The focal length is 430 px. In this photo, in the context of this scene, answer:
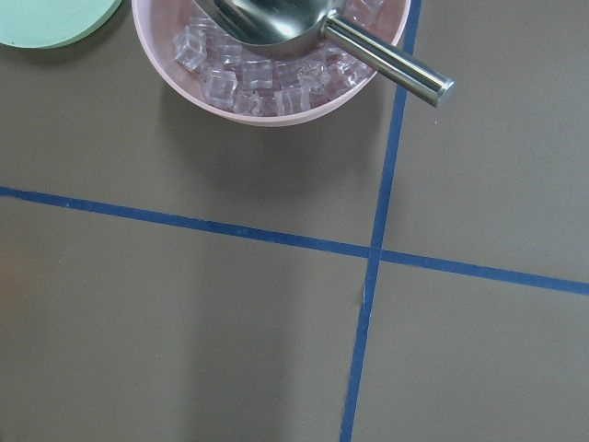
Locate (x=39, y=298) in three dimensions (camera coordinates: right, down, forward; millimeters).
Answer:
(-240, 74, 397)

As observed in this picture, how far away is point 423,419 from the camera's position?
368mm

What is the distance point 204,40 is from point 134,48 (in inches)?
3.97

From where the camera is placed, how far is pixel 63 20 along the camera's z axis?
408 millimetres

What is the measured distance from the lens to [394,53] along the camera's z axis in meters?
0.273

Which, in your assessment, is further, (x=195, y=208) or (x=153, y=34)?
(x=195, y=208)

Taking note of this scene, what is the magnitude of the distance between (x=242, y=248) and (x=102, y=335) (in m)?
0.152

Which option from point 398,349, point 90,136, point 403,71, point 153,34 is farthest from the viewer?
point 90,136

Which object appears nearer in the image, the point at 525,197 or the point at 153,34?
the point at 153,34

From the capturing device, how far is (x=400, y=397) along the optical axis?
1.215 feet

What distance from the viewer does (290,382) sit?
37.7 cm

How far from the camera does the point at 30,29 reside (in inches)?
16.11

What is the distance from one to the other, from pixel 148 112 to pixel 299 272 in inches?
8.11

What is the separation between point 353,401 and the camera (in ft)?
1.223

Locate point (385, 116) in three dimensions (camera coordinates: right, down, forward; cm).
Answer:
(8.1, -9.4, 38.7)

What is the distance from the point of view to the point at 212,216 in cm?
39.1

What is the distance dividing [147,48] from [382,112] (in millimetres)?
204

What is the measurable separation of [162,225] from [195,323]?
9.5 centimetres

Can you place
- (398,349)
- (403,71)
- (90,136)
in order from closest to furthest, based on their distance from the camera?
(403,71), (398,349), (90,136)

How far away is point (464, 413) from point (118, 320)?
31.8 centimetres

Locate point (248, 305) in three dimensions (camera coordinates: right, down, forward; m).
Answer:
(-0.042, 0.077, 0.384)

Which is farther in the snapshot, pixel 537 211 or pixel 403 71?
pixel 537 211

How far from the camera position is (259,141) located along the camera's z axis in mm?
393
